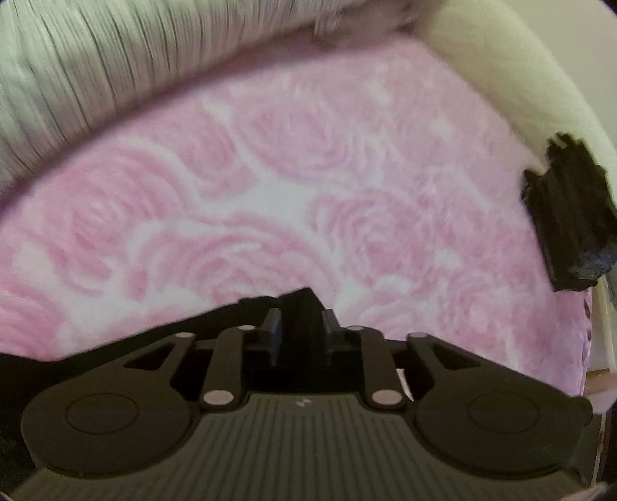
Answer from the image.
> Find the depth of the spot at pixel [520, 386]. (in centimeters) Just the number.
5.5
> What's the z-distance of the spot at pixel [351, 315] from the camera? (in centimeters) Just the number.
18.7
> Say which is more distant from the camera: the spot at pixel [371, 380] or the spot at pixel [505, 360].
spot at pixel [505, 360]
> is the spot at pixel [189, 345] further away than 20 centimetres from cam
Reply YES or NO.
NO
